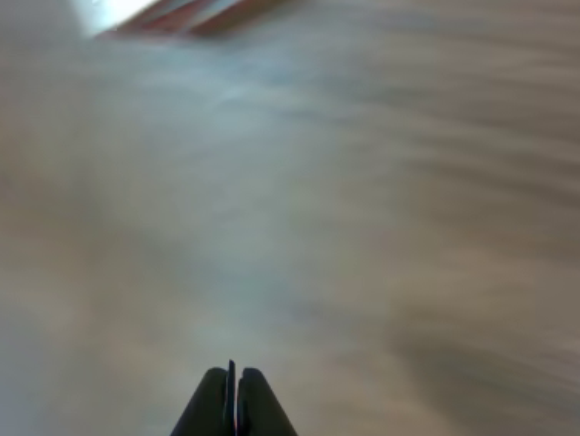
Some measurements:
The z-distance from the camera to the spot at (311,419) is 0.149 m.
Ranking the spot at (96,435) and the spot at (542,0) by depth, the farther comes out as the spot at (96,435).
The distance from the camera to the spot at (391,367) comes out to 0.135 m.
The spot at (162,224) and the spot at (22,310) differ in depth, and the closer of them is the spot at (162,224).
